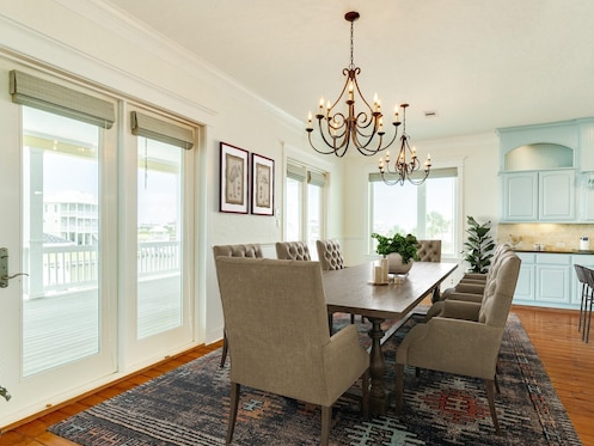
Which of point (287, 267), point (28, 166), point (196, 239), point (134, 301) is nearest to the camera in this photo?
point (287, 267)

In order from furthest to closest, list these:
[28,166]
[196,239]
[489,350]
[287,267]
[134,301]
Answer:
[196,239] → [134,301] → [28,166] → [489,350] → [287,267]

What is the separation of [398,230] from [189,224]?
13.7ft

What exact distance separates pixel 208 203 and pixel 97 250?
111cm

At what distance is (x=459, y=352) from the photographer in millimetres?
1971

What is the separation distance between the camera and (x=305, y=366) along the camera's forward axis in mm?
1664

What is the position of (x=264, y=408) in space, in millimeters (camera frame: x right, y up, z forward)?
(-204, -1196, 2260)

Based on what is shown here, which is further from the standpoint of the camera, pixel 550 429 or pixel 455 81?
pixel 455 81

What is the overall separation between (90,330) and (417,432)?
92.7 inches

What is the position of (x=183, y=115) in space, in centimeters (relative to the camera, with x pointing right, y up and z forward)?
(-103, 99, 330)

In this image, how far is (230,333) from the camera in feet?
6.07

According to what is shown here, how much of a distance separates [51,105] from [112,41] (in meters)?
0.71

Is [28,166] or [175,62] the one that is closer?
[28,166]

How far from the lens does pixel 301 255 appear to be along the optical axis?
3.83 m

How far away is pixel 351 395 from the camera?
2.17 m

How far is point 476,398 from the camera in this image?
2.32m

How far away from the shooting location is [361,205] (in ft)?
22.4

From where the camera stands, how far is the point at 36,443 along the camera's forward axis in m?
1.98

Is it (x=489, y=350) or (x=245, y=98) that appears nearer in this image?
(x=489, y=350)

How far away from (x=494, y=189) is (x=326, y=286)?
443 cm

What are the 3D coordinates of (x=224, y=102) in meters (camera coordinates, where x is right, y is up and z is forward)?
(-0.77, 1.28, 3.81)

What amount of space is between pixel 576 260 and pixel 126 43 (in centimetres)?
597

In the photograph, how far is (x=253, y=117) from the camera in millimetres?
4304
